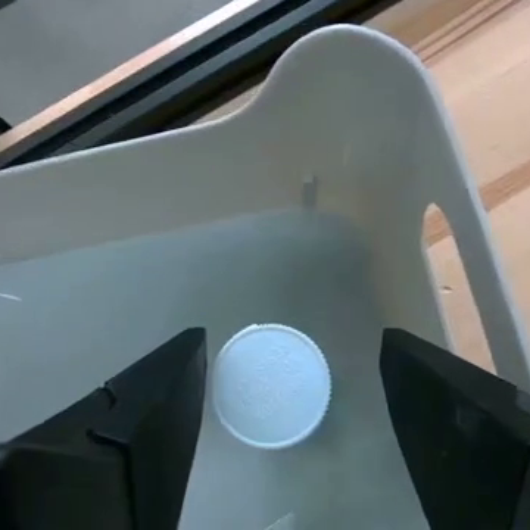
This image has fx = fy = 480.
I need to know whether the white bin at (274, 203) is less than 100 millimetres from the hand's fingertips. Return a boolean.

true

